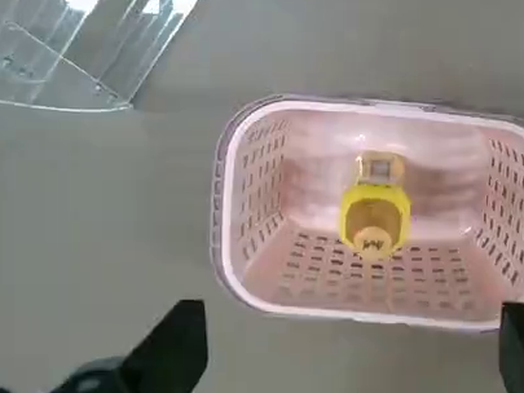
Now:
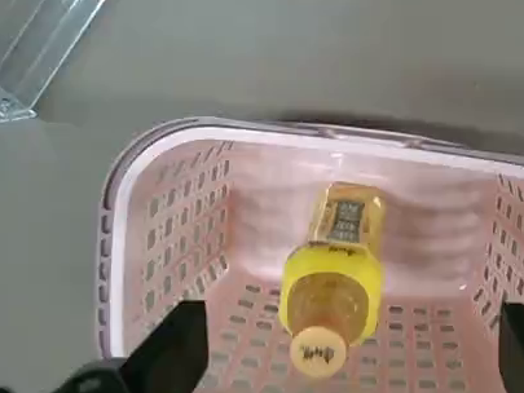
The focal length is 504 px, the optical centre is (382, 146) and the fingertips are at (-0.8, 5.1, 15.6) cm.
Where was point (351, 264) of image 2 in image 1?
[388, 193]
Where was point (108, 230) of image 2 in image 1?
[219, 175]
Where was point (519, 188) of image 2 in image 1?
[506, 145]
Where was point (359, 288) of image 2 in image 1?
[395, 208]
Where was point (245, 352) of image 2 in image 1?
[306, 273]
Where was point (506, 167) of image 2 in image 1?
[493, 122]
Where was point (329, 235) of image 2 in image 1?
[369, 178]
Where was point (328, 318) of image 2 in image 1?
[378, 222]
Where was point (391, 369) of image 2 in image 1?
[415, 283]
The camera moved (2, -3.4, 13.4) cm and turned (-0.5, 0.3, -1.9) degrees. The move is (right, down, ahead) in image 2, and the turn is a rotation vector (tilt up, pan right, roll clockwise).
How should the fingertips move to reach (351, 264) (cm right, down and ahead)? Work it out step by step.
In image 1: (388, 193)
Lens distortion: small
Corrected for the turn = (388, 193) rotated by (0.5, -0.3, 1.9) degrees = (384, 189)
Shift in y = 189 − 264 = -75 px
Pixels from centre = 189 − 146 = 43 px
Depth = (focal length × move down − pixels from centre × move ahead) ÷ shift = (504 × (-3.4) − 43 × 13.4) ÷ (-75) = (-1713.6 − 576.2) ÷ (-75) = -2289.8 ÷ (-75) = 30.5 cm
Right of the camera = (x − centre x) × depth ÷ focal length = (351 − 382) × 30.5 ÷ 504 = -1.9 cm
Down from the camera = (y − centre y) × depth ÷ focal length = (264 − 146) × 30.5 ÷ 504 = 7.1 cm
Offset = (right, down, depth) − fingertips = (-1.9, 7.1, 30.5) − (-0.8, 5.1, 15.6) = (-1.1, 2.0, 14.9) cm
Is that point where the fingertips would close? no
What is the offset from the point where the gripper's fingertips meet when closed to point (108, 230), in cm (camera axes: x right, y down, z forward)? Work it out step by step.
In image 1: (219, 175)
Lens distortion: small
Corrected for the turn = (219, 175) rotated by (0.5, -0.3, 1.9) degrees = (215, 165)
Shift in x = 215 − 108 = 107 px
Pixels from centre = 215 − 382 = -167 px
Depth = (focal length × move right − pixels from centre × move ahead) ÷ shift = (504 × 2 − (-167) × 13.4) ÷ 107 = (1008 − (-2237.8)) ÷ 107 = 3245.8 ÷ 107 = 30.3 cm
Right of the camera ≈ -16.6 cm
Down from the camera ≈ 5.1 cm
Offset = (right, down, depth) − fingertips = (-16.6, 5.1, 30.3) − (-0.8, 5.1, 15.6) = (-15.8, 0.0, 14.7) cm
Is that point where the fingertips would close? no
